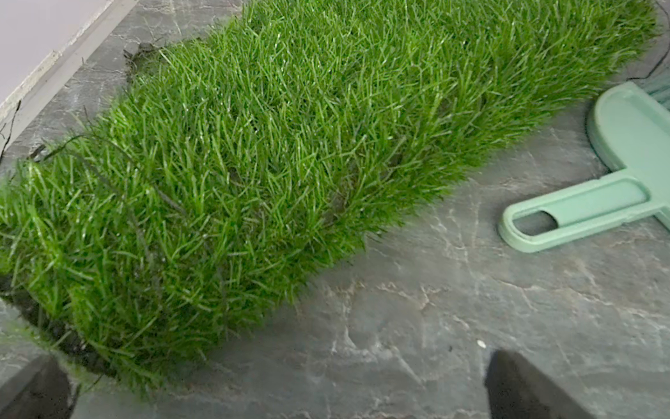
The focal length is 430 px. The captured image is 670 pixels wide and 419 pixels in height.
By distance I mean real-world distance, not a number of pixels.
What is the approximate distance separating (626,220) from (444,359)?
116 millimetres

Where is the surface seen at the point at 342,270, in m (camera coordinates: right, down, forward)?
(0.002, 0.025, 0.206)

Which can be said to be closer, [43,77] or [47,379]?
[47,379]

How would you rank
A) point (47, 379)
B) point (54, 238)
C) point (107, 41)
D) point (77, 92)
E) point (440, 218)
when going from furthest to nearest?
point (107, 41) > point (77, 92) > point (440, 218) > point (54, 238) > point (47, 379)

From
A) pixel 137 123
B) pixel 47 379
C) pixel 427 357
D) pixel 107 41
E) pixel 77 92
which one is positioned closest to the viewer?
pixel 47 379

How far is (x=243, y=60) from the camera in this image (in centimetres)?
20.1

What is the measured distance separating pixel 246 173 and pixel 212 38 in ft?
0.30

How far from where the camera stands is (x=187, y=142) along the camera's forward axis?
164 millimetres

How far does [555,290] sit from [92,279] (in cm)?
19.0

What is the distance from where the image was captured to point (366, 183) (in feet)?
0.58

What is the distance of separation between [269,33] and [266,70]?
0.099ft

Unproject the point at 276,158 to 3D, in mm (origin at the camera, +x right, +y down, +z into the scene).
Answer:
(-24, -19, 170)

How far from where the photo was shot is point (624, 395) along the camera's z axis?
0.639ft

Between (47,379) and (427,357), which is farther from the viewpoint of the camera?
(427,357)

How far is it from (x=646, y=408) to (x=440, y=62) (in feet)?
0.49

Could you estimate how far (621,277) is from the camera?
0.727ft

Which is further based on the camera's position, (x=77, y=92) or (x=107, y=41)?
(x=107, y=41)

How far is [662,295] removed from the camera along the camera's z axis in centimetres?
21.9

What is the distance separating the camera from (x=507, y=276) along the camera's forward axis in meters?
0.21

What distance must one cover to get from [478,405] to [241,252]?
0.10 metres

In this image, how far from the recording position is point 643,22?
26.4 centimetres

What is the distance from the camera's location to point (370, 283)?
0.20 meters

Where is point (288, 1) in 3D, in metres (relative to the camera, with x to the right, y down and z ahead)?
(-0.028, -0.117, 0.244)
